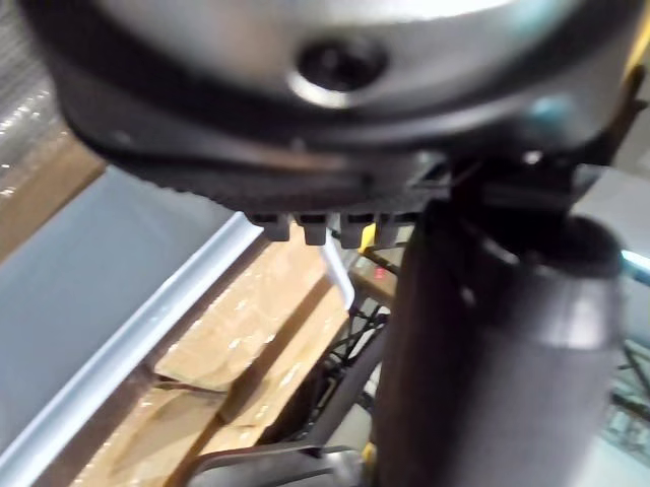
> Give me the depth of the spot at (x=49, y=106). I need it in centimetres. Digits only.
53.6
> What depth does the camera see the spot at (x=191, y=58) at, in centimetres? Digits only.
4.1
> Depth to the spot at (x=272, y=231), please. I need it in centimetres. Digits only.
10.7
